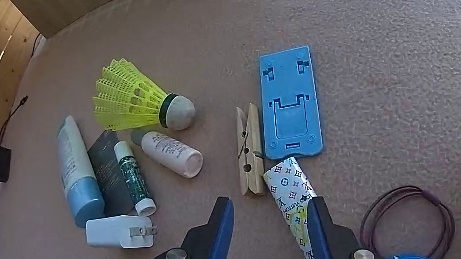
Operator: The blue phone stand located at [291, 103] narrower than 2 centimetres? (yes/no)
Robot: No.
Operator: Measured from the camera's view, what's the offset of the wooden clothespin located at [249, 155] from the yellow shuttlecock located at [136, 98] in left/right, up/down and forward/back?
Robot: Right 8.7 centimetres / down 4.0 centimetres / back 1.8 centimetres.
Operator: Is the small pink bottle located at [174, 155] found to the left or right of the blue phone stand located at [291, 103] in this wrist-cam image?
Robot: Left.
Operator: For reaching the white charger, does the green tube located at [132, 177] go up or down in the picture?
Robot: Down.
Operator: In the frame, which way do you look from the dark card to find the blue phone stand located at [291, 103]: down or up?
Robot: Up.
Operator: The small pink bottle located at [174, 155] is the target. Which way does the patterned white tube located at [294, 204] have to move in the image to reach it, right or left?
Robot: Left.
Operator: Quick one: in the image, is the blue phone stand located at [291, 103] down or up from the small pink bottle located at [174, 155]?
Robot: Up.
